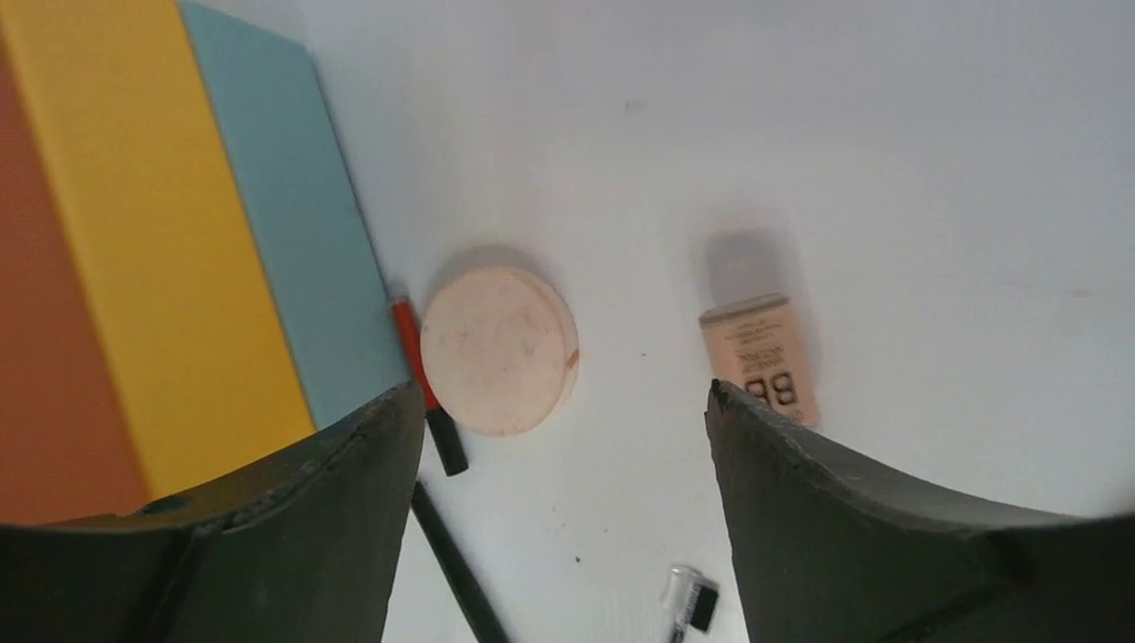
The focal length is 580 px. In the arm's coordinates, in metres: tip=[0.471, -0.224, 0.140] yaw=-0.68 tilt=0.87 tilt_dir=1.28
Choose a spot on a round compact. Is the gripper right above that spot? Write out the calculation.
Round compact: at (498, 327)
Where the gripper would land: (680, 337)
Gap right in the picture ≈ -0.092 m
Gap up in the picture ≈ 0.002 m
Picture right, in the arm's axes = (cos(yaw), sin(yaw)) = (cos(-0.68), sin(-0.68)) = (0.778, -0.629)
Picture up, in the arm's axes = (-sin(yaw), cos(yaw)) = (0.629, 0.778)
Move = gap right × picture right + gap up × picture up = -0.092 × (0.778, -0.629) + 0.002 × (0.629, 0.778) = (-0.070, 0.059) m
Goal = tip + move = (0.471, -0.224) + (-0.070, 0.059) = (0.401, -0.165) m
Length of the move = √((-0.070)² + 0.059²) = 0.092 m
Lined up (within 0.02 m)? 0.092 ≥ 0.02, so no
